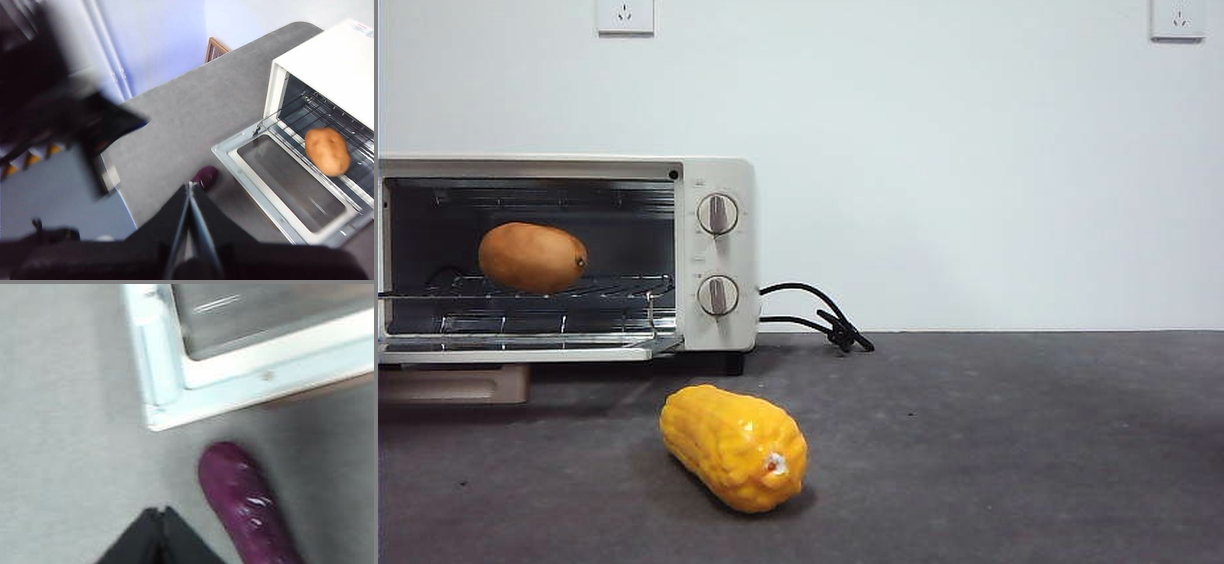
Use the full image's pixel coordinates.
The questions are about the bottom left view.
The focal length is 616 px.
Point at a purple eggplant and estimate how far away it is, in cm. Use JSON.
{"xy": [260, 540], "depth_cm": 37.3}
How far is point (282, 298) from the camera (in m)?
0.475
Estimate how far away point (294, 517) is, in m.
0.412
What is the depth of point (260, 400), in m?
0.405
